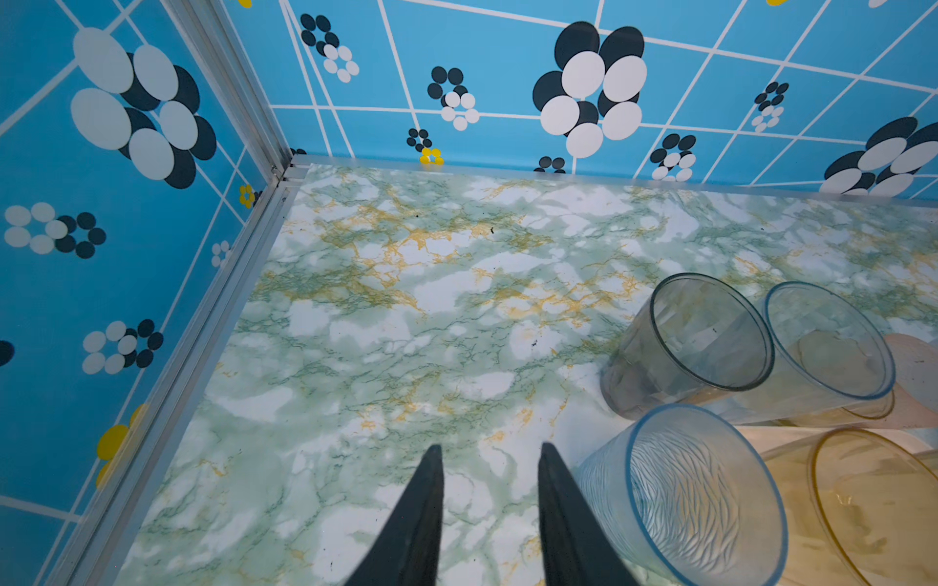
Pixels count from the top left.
The translucent amber tumbler at pixel <858, 491> — how far ahead of the fingertips along the approach axis? Reply in plain English.
The translucent amber tumbler at pixel <858, 491> lies ahead of the gripper tips, along the gripper axis, by 65 mm.

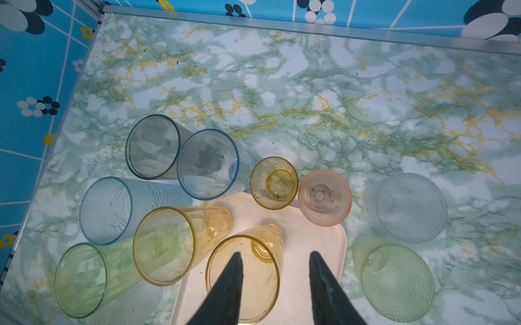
The frosted blue tumbler at pixel <118, 201> — how far ahead of the fingertips along the approach axis? Reply in plain English.
The frosted blue tumbler at pixel <118, 201> lies ahead of the gripper tips, along the gripper axis, by 173 mm.

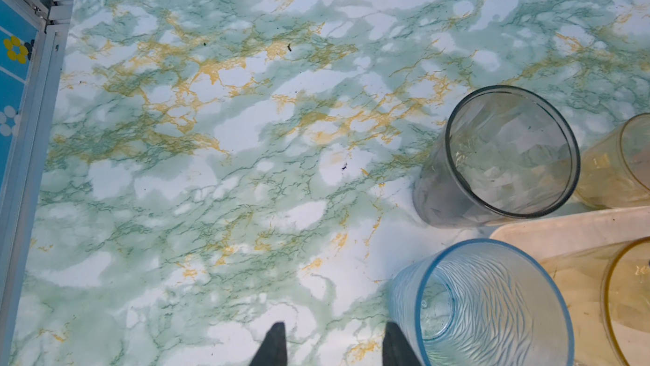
The frosted blue tumbler at pixel <477, 308> — how far ahead of the fingertips along the approach axis? Reply in plain English.
The frosted blue tumbler at pixel <477, 308> lies ahead of the gripper tips, along the gripper axis, by 119 mm.

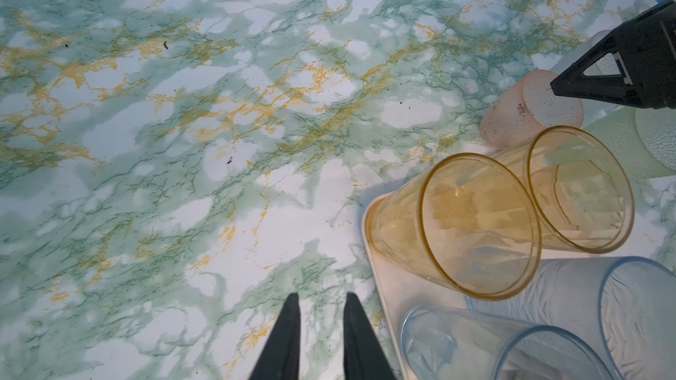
The frosted tumbler at pixel <489, 364> — how far ahead of the fingertips along the approach axis? Reply in plain English.
The frosted tumbler at pixel <489, 364> lies ahead of the gripper tips, along the gripper axis, by 24 mm.

